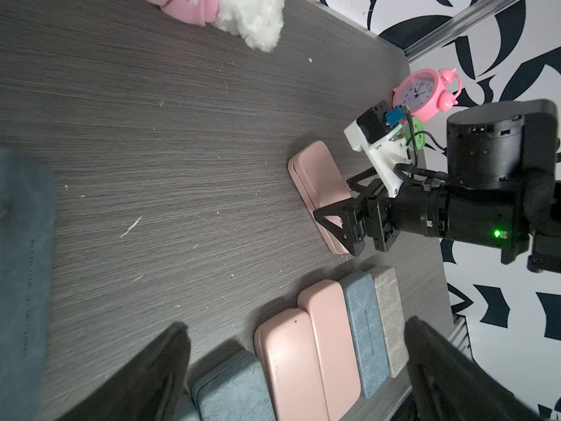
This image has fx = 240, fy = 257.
In this image, the pink case at pixel (321,299) sits on the gripper's right.
Projected onto the approach axis, the distance from the fingertips to the pink case at pixel (321,299) comes to 17 cm.
